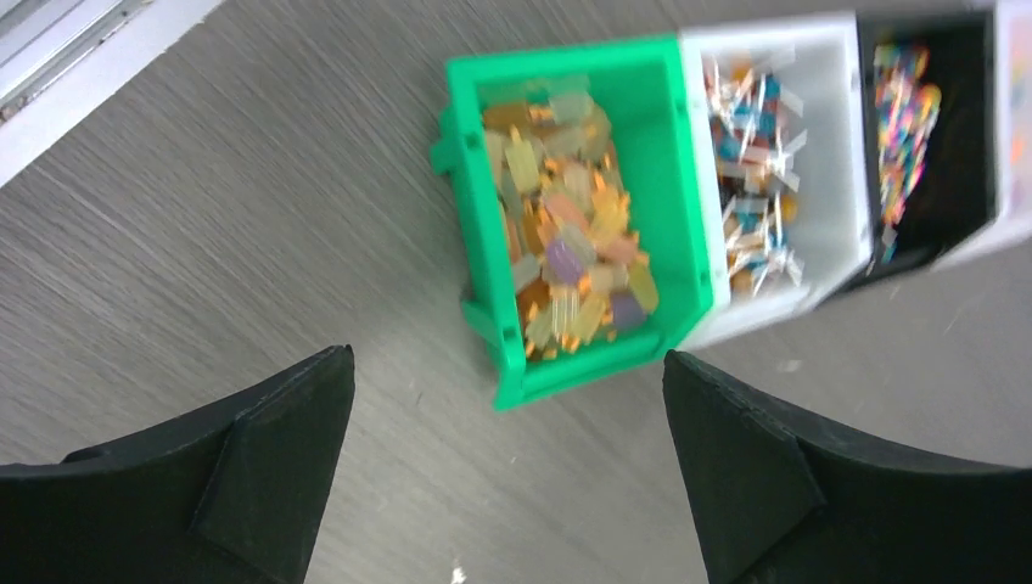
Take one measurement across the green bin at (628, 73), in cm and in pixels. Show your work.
Actual size ≈ 18.2 cm
Edge pixels: (548, 49), (593, 379)
Apparent size = sqrt((593 - 548)^2 + (379 - 49)^2) = 333 px
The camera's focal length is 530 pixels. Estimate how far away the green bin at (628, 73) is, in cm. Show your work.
Depth = focal length * actual size / apparent size = 530 * 18.2 / 333 = 29.0 cm
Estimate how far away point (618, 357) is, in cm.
31.2
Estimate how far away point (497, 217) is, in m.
0.237
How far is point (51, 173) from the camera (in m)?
0.245
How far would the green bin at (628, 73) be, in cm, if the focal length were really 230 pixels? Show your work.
Depth = focal length * actual size / apparent size = 230 * 18.2 / 333 = 12.6 cm
